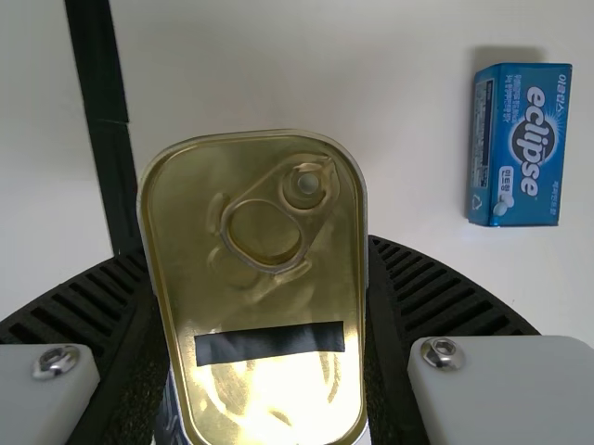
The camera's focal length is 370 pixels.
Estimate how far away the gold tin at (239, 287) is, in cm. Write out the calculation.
Actual span: about 5.3 cm
Endpoints: (153, 287), (366, 287)
Span in pixels = 366 - 153 = 213 px
Distance from the camera = focal length * actual span / span in pixels = 370 * 5.3 / 213 = 9.2 cm
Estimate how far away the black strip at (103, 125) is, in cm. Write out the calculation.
Actual span: about 1.9 cm
Endpoints: (88, 128), (128, 121)
Span in pixels = sqrt((128 - 88)^2 + (128 - 121)^2) = 41 px
Distance from the camera = focal length * actual span / span in pixels = 370 * 1.9 / 41 = 17.1 cm
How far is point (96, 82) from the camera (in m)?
0.171
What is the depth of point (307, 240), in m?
0.090
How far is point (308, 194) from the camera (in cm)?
8.8
